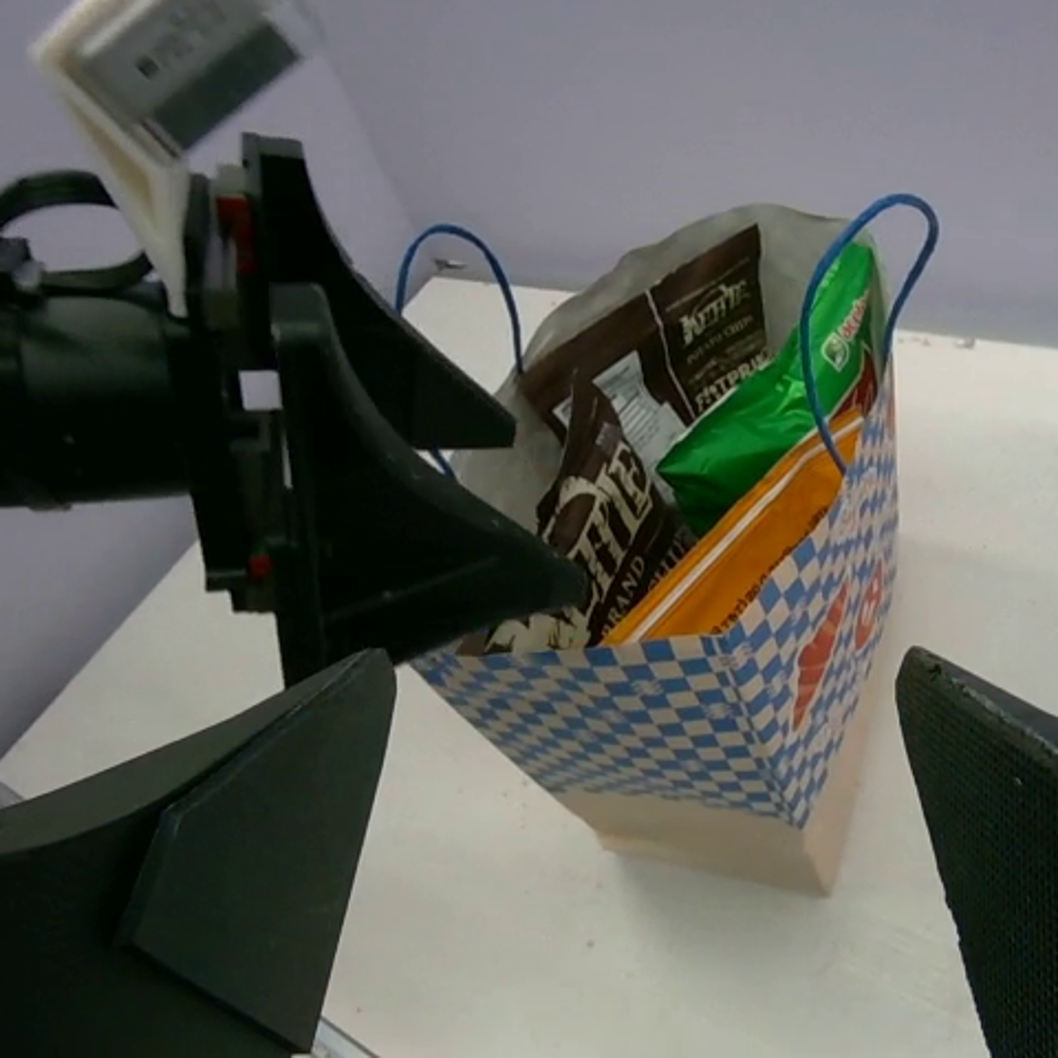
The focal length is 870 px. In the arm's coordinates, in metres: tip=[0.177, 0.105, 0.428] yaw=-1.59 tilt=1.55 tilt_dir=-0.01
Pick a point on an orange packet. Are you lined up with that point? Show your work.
Orange packet: at (702, 596)
Going straight down, the gripper lands at: (858, 1042)
Error right in the image ≈ -0.026 m
Error up in the image ≈ 0.135 m
Image right, in the arm's axes = (cos(yaw), sin(yaw)) = (cos(-1.59), sin(-1.59)) = (-0.019, -1.000)
Image up, in the arm's axes = (-sin(yaw), cos(yaw)) = (1.000, -0.019)
Move = error right · image right + error up · image up = -0.026 · (-0.019, -1.000) + 0.135 · (1.000, -0.019) = (0.135, 0.023) m
Goal = tip + move = (0.177, 0.105) + (0.135, 0.023) = (0.312, 0.128) m
Distance to move = √(0.135² + 0.023²) = 0.137 m
Lined up (within 0.02 m)? 0.137 ≥ 0.02, so no
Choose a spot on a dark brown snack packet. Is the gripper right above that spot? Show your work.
Dark brown snack packet: at (602, 516)
Going straight down, the gripper lands at: (858, 1042)
Error right in the image ≈ -0.078 m
Error up in the image ≈ 0.207 m
Image right, in the arm's axes = (cos(yaw), sin(yaw)) = (cos(-1.59), sin(-1.59)) = (-0.019, -1.000)
Image up, in the arm's axes = (-sin(yaw), cos(yaw)) = (1.000, -0.019)
Move = error right · image right + error up · image up = -0.078 · (-0.019, -1.000) + 0.207 · (1.000, -0.019) = (0.208, 0.074) m
Goal = tip + move = (0.177, 0.105) + (0.208, 0.074) = (0.385, 0.179) m
Distance to move = √(0.208² + 0.074²) = 0.221 m
Lined up (within 0.02 m)? 0.221 ≥ 0.02, so no
